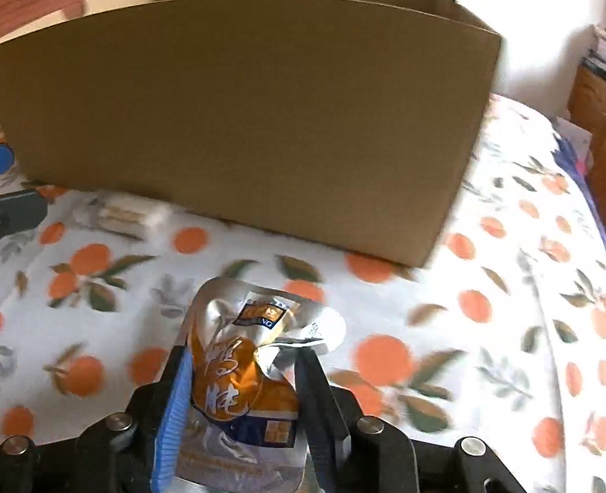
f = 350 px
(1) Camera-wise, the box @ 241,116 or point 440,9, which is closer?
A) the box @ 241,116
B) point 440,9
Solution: A
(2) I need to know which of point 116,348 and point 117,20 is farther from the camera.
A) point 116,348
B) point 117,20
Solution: A
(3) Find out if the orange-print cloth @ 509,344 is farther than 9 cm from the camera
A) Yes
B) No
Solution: A
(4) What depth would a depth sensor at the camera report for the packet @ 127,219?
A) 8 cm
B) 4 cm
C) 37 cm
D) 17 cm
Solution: D
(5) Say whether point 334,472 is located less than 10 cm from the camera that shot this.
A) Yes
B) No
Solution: A
